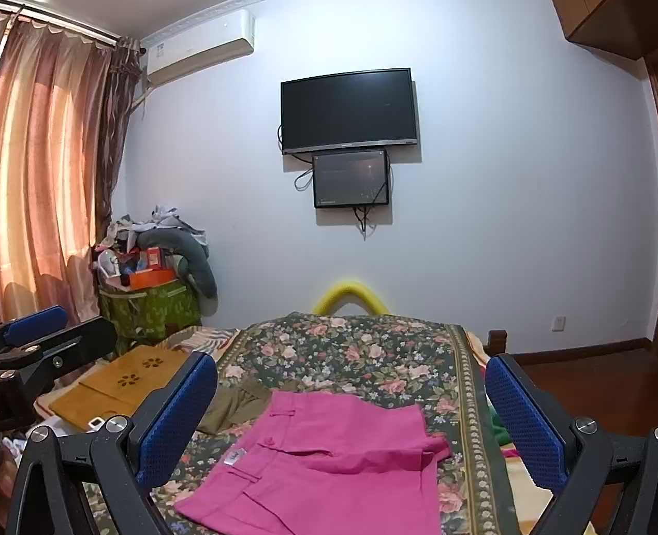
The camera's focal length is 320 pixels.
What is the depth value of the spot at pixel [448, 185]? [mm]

1572 mm.

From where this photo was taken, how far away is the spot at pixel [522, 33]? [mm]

1273 mm.

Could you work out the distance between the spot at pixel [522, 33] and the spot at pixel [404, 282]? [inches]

68.2 in.

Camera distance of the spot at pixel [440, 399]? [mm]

622 mm.

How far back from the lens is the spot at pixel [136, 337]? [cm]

166.3 cm.

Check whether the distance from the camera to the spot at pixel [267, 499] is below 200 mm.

No.

